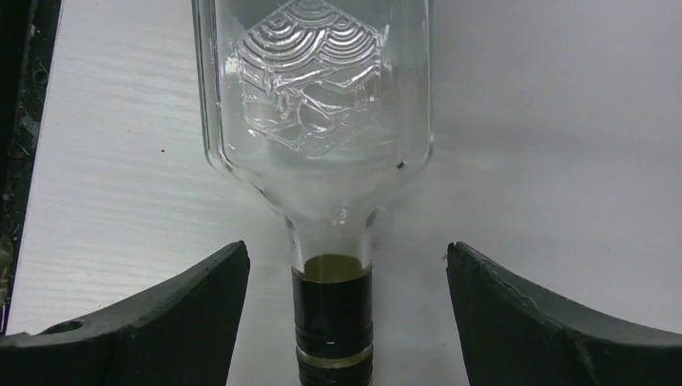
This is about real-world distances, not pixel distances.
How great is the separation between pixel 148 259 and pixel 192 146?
50 millimetres

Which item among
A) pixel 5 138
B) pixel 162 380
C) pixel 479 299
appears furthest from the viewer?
pixel 5 138

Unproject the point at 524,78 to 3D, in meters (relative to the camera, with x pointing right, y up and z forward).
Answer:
(0.086, 0.054, 0.192)

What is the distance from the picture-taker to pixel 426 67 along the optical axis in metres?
0.185

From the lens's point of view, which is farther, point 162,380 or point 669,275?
point 669,275

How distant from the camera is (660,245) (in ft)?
0.624

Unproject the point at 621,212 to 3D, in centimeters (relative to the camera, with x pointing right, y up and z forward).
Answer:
(13.3, -0.9, 19.0)

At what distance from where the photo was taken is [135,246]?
169 millimetres

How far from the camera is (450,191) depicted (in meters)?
0.183

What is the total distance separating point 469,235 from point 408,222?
2.8 cm

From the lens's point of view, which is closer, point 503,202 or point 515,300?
point 515,300

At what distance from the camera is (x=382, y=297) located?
17.6 cm

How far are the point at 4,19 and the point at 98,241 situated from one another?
0.100 meters

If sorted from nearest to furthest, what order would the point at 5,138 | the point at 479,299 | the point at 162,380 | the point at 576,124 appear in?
the point at 162,380
the point at 479,299
the point at 5,138
the point at 576,124

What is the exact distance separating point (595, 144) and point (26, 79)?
25.4 centimetres

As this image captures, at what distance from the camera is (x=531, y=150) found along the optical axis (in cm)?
18.9

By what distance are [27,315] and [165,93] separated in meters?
0.104

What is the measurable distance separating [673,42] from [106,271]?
28.5 centimetres

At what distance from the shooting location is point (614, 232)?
0.189 m

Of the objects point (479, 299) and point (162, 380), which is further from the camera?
point (479, 299)

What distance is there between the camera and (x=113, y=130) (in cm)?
17.3

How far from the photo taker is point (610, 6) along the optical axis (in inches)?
7.88

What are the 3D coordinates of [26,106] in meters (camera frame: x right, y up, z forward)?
(-0.130, 0.036, 0.173)
